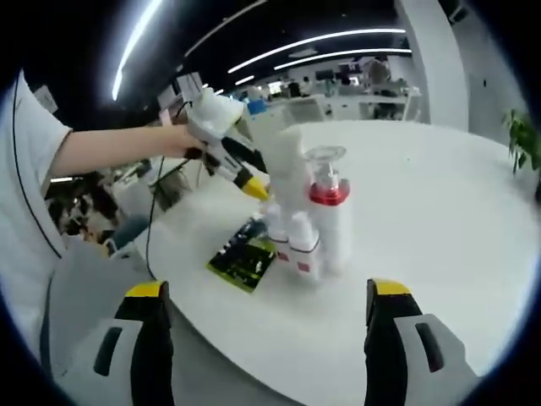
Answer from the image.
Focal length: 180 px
Seen from the camera, the green card at (244,258) lies at a depth of 11.9 inches.
In this image, the depth of the surface at (316,235) is roughly 7.3 inches.
Comparing the surface at (375,84) with the red-collared pump bottle at (328,218), the nearer to the camera is the red-collared pump bottle at (328,218).
Of the surface at (292,282) and the surface at (324,133), the camera is farther from the surface at (324,133).
The estimated depth of the surface at (155,302) from the camera is 2.8 inches.
The distance between the lens and the surface at (245,127) is 119.6 inches.
The z-distance from the camera to the surface at (313,85) is 143.2 inches.
In the real scene, the surface at (324,133) and the surface at (155,302) are separated by 36.0 inches, point to point.
